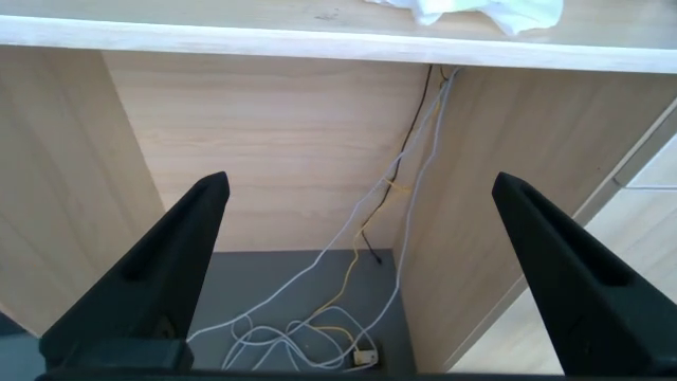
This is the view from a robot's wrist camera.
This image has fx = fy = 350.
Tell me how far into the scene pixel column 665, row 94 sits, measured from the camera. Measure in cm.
around 33.2 centimetres
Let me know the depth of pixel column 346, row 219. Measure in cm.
around 114.7 centimetres
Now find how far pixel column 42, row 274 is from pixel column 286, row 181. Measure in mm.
around 580 millimetres
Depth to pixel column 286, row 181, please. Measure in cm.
around 101.2 centimetres
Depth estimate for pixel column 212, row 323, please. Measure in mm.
around 1063 millimetres
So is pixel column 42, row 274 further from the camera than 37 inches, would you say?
no
